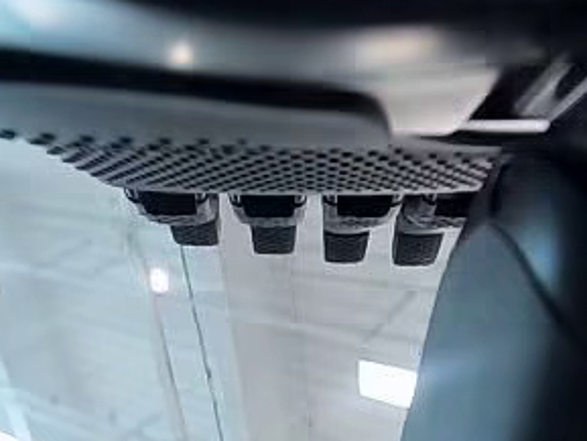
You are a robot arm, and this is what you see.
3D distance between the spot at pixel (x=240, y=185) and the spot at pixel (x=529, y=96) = 4.4 cm
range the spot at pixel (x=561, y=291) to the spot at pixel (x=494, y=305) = 0.7 cm
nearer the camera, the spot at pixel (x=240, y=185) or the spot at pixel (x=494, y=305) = the spot at pixel (x=494, y=305)
